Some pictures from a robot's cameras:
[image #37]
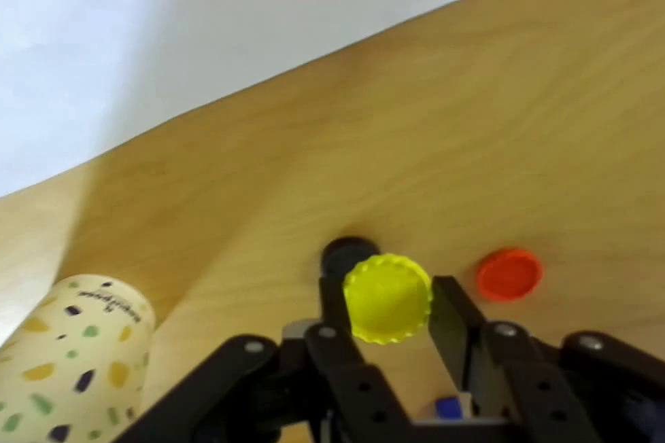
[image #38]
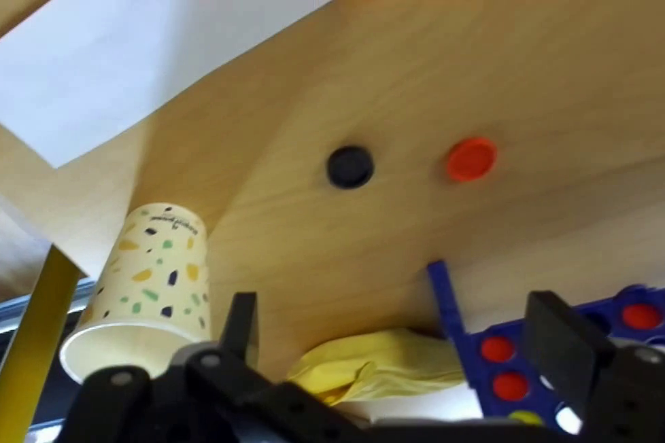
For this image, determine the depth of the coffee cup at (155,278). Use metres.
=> 0.296 m
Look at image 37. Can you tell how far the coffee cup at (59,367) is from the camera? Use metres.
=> 0.212 m
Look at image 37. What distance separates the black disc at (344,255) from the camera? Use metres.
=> 0.239 m
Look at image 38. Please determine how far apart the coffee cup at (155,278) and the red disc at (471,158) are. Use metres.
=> 0.215 m
